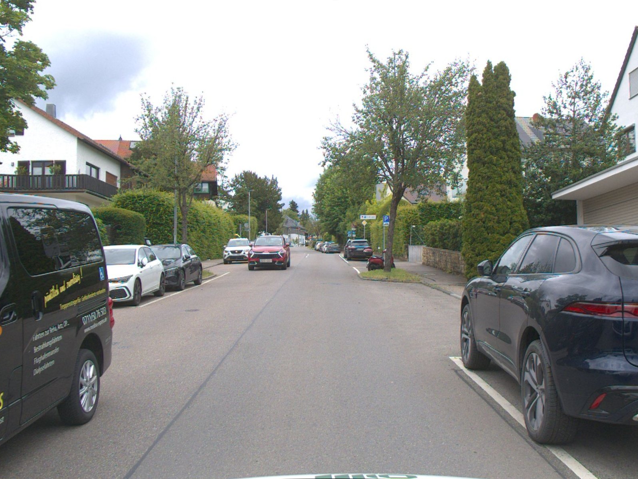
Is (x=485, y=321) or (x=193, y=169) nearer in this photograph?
(x=485, y=321)

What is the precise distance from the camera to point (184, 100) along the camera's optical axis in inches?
1044

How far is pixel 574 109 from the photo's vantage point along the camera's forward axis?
78.2 ft

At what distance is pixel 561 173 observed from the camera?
75.2 ft

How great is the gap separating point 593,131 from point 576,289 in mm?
20552

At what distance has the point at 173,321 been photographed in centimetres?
1250

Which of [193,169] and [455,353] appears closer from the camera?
[455,353]

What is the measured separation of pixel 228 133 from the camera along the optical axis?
27114 mm

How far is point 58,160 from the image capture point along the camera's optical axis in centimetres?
4356

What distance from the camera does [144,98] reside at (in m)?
25.8

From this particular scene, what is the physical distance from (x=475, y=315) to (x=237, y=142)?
21.0m

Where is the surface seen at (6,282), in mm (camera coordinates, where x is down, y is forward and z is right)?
(251, 4000, -1921)

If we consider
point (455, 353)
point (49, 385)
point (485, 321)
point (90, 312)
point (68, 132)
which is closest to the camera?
point (49, 385)

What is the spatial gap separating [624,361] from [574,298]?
55 centimetres

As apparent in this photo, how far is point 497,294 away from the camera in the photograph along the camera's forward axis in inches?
264

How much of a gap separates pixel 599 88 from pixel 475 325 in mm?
18388

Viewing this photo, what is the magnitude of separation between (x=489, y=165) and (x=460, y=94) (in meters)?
4.50

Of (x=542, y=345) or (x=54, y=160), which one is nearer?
(x=542, y=345)

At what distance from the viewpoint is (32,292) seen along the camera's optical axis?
13.4ft

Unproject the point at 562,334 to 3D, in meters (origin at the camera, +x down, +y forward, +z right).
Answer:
(0.65, 4.60, 1.75)

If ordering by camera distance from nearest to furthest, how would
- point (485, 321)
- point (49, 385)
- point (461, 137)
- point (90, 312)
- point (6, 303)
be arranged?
point (6, 303) → point (49, 385) → point (90, 312) → point (485, 321) → point (461, 137)

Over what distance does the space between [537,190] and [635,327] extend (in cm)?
2083

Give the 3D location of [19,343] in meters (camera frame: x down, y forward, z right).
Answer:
(0.63, 4.16, -1.91)
